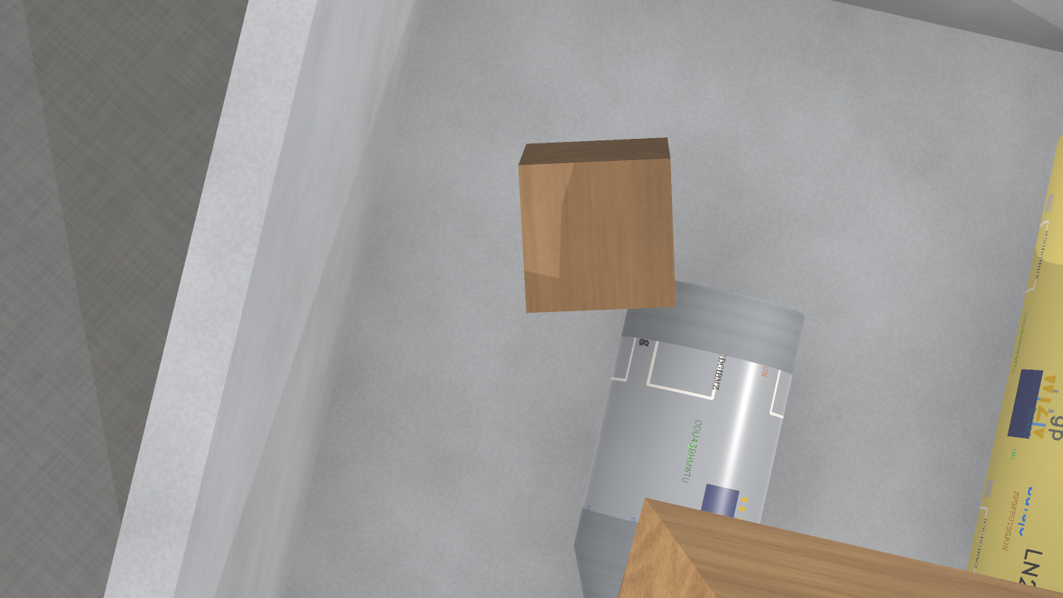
[request] So how far away from us is the surface at (x=906, y=474) in this picture? In inches, please.
[reply] 19.1
[request] So how far away from us is the block seen at (x=597, y=225) in this picture? In inches, please.
[reply] 16.5
[request] So how far away from us is the surface at (x=672, y=506) in this picture? In inches, please.
[reply] 15.2
[request] So how far away from us is the surface at (x=846, y=108) in this picture? In inches, please.
[reply] 19.4
[request] So how far away from us is the surface at (x=735, y=154) in this picture? In inches, please.
[reply] 19.3
[request] So how far away from us is the surface at (x=313, y=295) in this picture? In inches, please.
[reply] 16.1
[request] Can you tell how far the surface at (x=858, y=301) is from the camera? In inches, please.
[reply] 19.2
